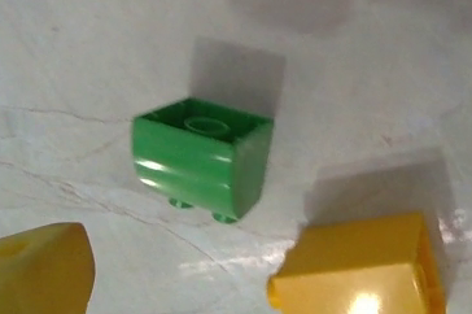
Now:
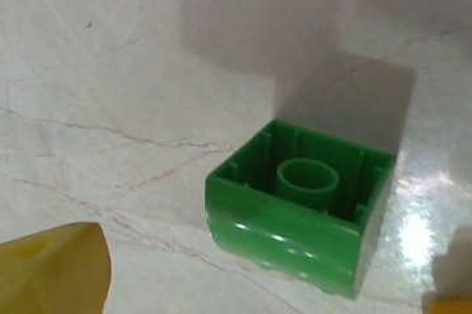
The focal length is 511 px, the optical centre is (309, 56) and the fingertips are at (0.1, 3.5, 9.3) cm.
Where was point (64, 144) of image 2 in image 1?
[25, 126]
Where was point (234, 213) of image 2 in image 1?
[155, 154]
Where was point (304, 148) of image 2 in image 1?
[208, 113]
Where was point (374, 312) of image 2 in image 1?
[261, 246]
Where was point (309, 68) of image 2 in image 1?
[214, 57]
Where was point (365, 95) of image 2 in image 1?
[252, 75]
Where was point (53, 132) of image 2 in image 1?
[17, 117]
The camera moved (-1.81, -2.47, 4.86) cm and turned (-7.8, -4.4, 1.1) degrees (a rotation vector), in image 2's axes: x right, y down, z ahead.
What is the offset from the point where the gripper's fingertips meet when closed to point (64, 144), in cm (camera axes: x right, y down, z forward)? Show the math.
Same point in image 1: (25, 126)
Lens distortion: small
Without the rotation = (25, 126) rotated by (7.8, 4.4, -1.1) degrees = (77, 59)
Shift in y = 59 - 144 = -85 px
Pixels from centre = 59 - 56 = 3 px
Depth = (focal length · move down - pixels from centre · move ahead) / shift = (511 · (-2.47) - 3 · 4.86) / (-85) = (-1262.17 - 14.58) / (-85) = -1276.75 / (-85) = 15.0 cm
Right of the camera = (x - centre x) · depth / focal length = (64 - 309) · 15.0 / 511 = -7.2 cm
Down from the camera = (y - centre y) · depth / focal length = (144 - 56) · 15.0 / 511 = 2.6 cm
Offset = (right, down, depth) - fingertips = (-7.2, 2.6, 15.0) - (0.1, 3.5, 9.3) = (-7.3, -0.9, 5.7) cm
Would the fingertips close on that exact spot? no
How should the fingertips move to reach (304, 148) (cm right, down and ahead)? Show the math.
Same point in image 1: (208, 113)
Lens distortion: small
Without the rotation = (208, 113) rotated by (7.8, 4.4, -1.1) degrees = (249, 44)
Shift in y = 44 - 148 = -104 px
Pixels from centre = 44 - 56 = -12 px
Depth = (focal length · move down - pixels from centre · move ahead) / shift = (511 · (-2.47) - (-12) · 4.86) / (-104) = (-1262.17 - (-58.32)) / (-104) = -1203.85 / (-104) = 11.6 cm
Right of the camera = (x - centre x) · depth / focal length = (304 - 309) · 11.6 / 511 = -0.1 cm
Down from the camera = (y - centre y) · depth / focal length = (148 - 56) · 11.6 / 511 = 2.1 cm
Offset = (right, down, depth) - fingertips = (-0.1, 2.1, 11.6) - (0.1, 3.5, 9.3) = (-0.2, -1.4, 2.3) cm
Would the fingertips close on that exact spot? no
